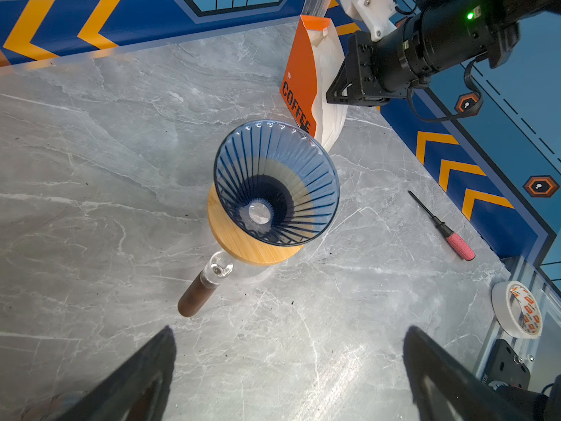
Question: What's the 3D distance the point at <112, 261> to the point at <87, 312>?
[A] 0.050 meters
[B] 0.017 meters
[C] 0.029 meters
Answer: [A]

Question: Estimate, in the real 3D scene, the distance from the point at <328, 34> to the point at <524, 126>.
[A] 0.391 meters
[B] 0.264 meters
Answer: [A]

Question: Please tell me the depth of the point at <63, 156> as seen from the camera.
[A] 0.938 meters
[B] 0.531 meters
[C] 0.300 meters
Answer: [C]

